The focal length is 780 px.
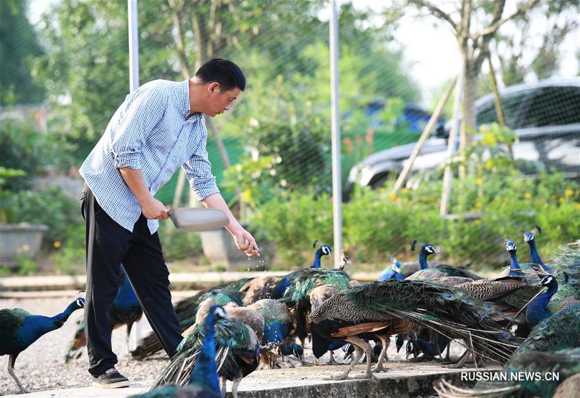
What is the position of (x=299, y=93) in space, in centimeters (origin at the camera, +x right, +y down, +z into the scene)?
(18, -208, 1534)

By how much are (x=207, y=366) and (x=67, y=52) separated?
39.6 ft

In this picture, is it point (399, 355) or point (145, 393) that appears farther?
point (399, 355)

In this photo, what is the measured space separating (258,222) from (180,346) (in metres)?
5.58

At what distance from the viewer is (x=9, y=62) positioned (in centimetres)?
2528

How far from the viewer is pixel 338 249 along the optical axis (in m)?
7.77

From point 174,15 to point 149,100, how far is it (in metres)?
7.04

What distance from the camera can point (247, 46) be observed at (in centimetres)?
1141

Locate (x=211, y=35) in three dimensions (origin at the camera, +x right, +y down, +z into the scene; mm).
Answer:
(-1104, -2299, 10984)

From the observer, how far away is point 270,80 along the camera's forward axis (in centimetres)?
1325

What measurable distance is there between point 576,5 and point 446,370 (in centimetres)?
648

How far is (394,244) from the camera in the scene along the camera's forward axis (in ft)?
31.0

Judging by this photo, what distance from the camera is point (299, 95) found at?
593 inches

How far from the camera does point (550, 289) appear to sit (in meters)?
4.70

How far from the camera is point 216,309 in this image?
11.7 ft

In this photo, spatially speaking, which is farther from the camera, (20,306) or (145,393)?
(20,306)

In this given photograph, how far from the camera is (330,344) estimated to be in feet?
16.6

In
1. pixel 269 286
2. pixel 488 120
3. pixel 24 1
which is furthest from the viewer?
pixel 24 1

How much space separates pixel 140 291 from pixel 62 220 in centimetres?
845

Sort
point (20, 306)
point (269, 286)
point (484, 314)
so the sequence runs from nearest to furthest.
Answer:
1. point (484, 314)
2. point (269, 286)
3. point (20, 306)

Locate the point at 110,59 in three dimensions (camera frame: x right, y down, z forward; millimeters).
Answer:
(-3047, -2363, 13227)

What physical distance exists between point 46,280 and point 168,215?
6541 millimetres
